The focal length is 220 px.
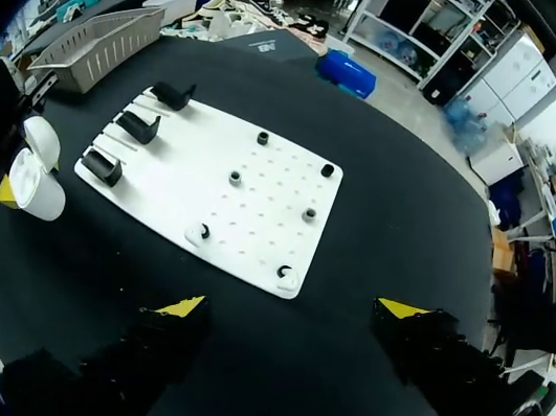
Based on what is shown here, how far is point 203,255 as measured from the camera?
0.184 meters

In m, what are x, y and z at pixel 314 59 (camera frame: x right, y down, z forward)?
(0.117, -0.523, 0.635)

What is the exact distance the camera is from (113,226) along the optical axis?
0.179 m

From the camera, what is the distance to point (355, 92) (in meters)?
1.090

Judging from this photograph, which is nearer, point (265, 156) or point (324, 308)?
point (324, 308)

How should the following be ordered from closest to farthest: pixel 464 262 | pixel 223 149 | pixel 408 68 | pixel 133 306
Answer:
pixel 133 306, pixel 223 149, pixel 464 262, pixel 408 68

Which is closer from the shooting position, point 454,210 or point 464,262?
point 464,262

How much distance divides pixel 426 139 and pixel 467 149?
26.98 inches

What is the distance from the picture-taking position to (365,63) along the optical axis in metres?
2.054

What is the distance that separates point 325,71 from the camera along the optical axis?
1059 millimetres

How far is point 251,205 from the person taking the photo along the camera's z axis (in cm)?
21.0

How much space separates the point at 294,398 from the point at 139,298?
172 mm

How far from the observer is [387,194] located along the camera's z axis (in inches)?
10.38

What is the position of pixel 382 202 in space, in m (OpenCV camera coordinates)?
(0.131, -0.008, 0.256)

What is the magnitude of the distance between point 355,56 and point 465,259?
8.794 ft

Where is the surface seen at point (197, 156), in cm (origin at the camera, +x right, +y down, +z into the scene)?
(-8.5, -5.5, 21.9)

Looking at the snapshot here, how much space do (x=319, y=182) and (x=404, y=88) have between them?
272.0cm

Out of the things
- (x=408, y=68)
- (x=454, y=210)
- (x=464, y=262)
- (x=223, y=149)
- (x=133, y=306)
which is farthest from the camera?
(x=408, y=68)

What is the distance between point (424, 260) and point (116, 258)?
0.357 m

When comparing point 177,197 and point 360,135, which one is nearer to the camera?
point 177,197

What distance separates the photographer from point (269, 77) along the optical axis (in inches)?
12.27

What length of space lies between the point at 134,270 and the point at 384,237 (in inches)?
10.64

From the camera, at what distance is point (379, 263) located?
0.729ft
